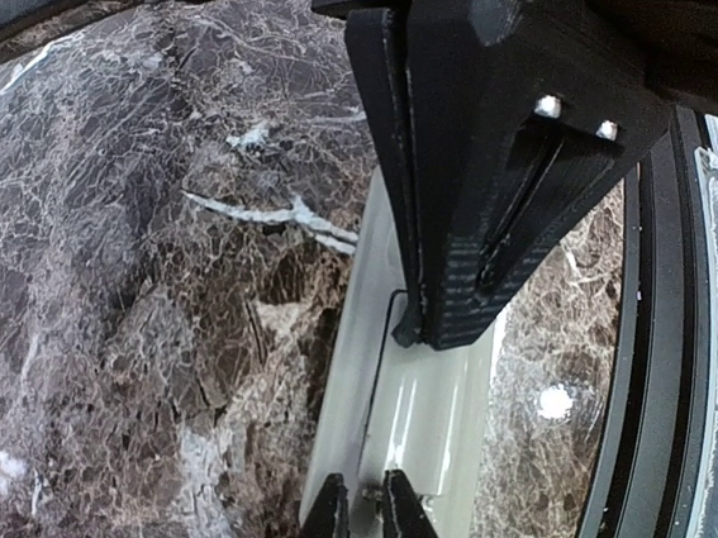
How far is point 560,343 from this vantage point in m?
0.149

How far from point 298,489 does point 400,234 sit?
85 millimetres

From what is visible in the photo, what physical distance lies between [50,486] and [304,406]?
0.096m

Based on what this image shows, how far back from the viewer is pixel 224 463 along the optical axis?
0.400 ft

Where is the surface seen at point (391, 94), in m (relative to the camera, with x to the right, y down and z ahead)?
(0.006, -0.032, 0.076)

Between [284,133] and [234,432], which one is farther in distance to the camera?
[284,133]

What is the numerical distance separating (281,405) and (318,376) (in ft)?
0.050

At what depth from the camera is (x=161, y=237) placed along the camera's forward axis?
5.90 inches

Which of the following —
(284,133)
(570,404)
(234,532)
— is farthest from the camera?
(284,133)

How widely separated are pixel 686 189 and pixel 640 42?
18.4 centimetres

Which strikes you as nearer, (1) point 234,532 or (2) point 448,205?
(2) point 448,205

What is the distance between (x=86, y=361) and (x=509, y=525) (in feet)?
0.504

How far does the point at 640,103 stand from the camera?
2.74 inches

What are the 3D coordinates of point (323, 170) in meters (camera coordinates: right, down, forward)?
(-0.014, -0.039, 0.169)

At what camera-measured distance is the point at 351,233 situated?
15.8 centimetres

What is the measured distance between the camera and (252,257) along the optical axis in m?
0.151

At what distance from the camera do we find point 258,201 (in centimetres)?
16.0

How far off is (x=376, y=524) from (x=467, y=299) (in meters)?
0.063

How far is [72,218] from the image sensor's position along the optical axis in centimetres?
14.9

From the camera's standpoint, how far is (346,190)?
0.166 metres

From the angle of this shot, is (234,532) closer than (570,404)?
Yes

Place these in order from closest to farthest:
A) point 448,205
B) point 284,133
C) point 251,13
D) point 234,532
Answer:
point 448,205, point 234,532, point 284,133, point 251,13

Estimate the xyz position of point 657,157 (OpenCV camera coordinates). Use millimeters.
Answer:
(168, -61, 198)
